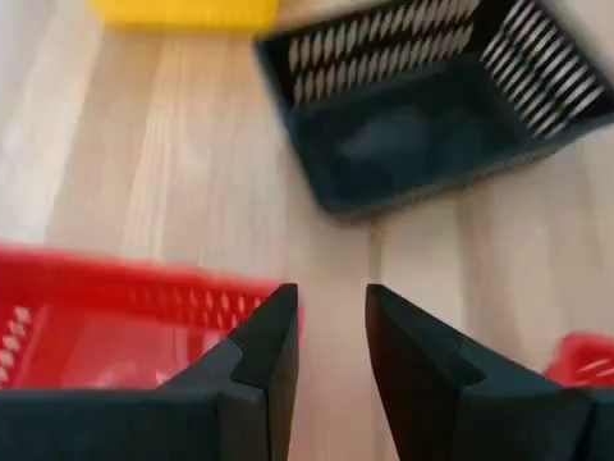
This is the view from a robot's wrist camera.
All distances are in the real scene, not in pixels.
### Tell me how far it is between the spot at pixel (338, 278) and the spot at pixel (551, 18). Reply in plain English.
Approximately 6.9 inches.

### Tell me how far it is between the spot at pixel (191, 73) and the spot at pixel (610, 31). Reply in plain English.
Approximately 11.3 inches.

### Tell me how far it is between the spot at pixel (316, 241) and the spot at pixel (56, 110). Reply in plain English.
Approximately 7.8 inches.

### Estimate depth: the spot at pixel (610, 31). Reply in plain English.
11.3 inches.

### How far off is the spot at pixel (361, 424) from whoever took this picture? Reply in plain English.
Estimated at 7.6 inches.

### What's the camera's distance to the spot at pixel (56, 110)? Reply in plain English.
It's 10.7 inches away.

